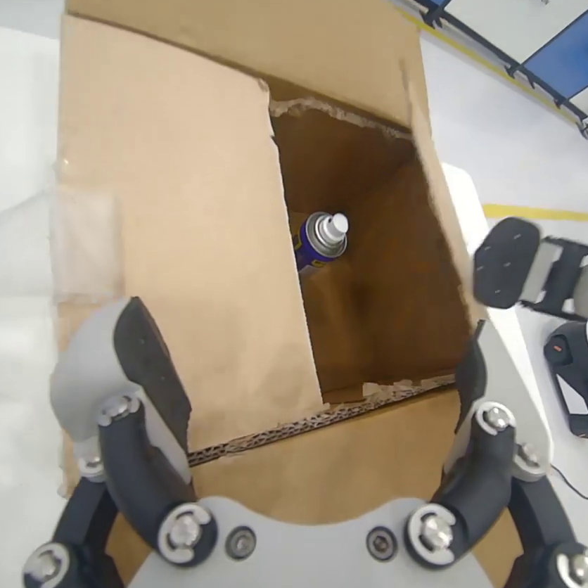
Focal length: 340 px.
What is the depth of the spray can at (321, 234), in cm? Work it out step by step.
Actual size ≈ 6.0 cm
Endpoints: (319, 265), (323, 211)
Size in pixels = √((323 − 319)² + (265 − 211)²) = 54 px
Distance = focal length × actual size / size in pixels = 340 × 6.0 / 54 = 37.8 cm
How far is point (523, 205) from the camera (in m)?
2.416
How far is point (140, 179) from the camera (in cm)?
16.6
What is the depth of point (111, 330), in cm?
8.7
